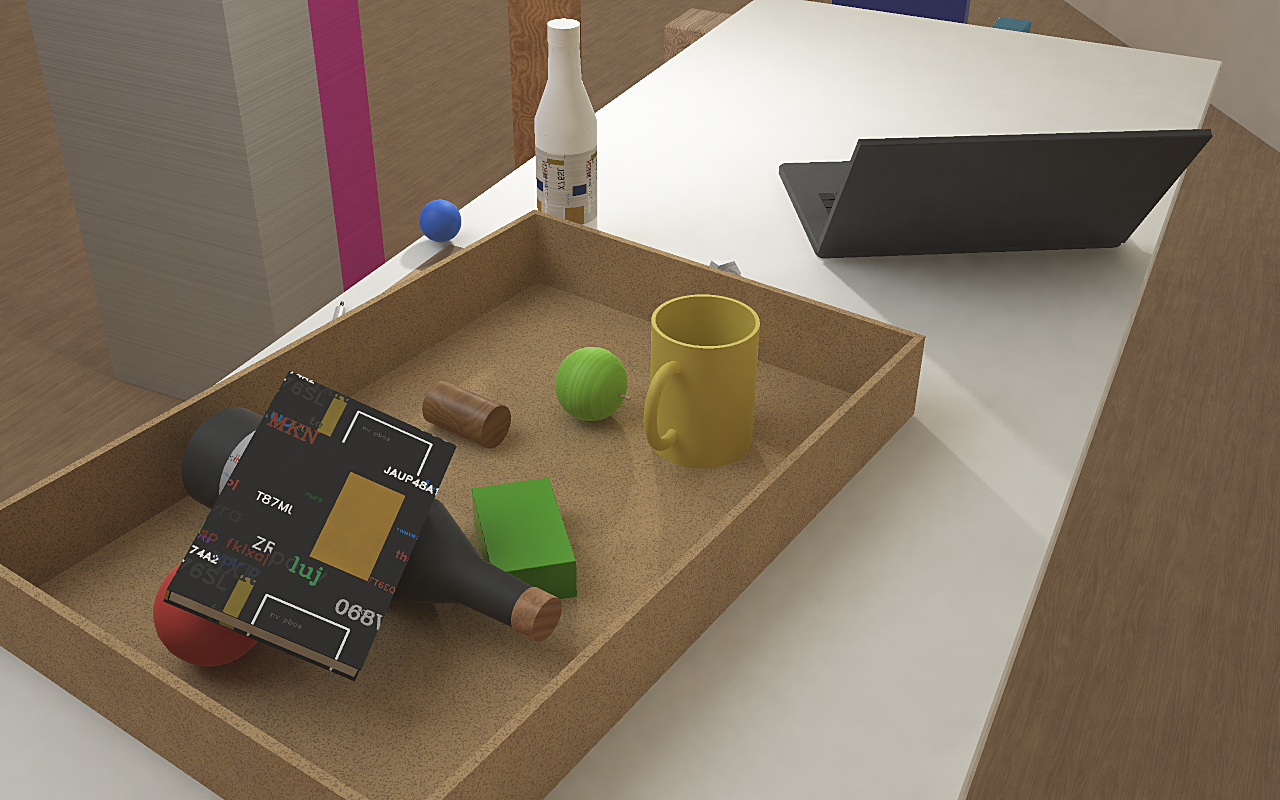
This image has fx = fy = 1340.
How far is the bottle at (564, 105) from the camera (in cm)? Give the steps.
Real size ≈ 19.0 cm
Edge pixels: (563, 19), (566, 219)
Apparent size = √((566 − 563)² + (219 − 19)²) = 200 px
Distance = focal length × real size ÷ apparent size = 1340 × 19.0 ÷ 200 = 127.3 cm
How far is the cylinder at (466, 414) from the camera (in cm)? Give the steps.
Real size ≈ 7.2 cm
Edge pixels: (425, 396), (507, 432)
Apparent size = √((507 − 425)² + (432 − 396)²) = 90 px
Distance = focal length × real size ÷ apparent size = 1340 × 7.2 ÷ 90 = 107.2 cm
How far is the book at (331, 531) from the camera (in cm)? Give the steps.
Real size ≈ 11.9 cm
Edge pixels: (225, 485), (406, 563)
Apparent size = √((406 − 225)² + (563 − 485)²) = 197 px
Distance = focal length × real size ÷ apparent size = 1340 × 11.9 ÷ 197 = 80.9 cm
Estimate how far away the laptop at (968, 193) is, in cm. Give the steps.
Real size ≈ 37.9 cm
Edge pixels: (791, 200), (1170, 186)
Apparent size = √((1170 − 791)² + (200 − 186)²) = 379 px
Distance = focal length × real size ÷ apparent size = 1340 × 37.9 ÷ 379 = 134.0 cm
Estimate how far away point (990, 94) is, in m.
1.75
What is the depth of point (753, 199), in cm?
146.9
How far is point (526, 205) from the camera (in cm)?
145.0
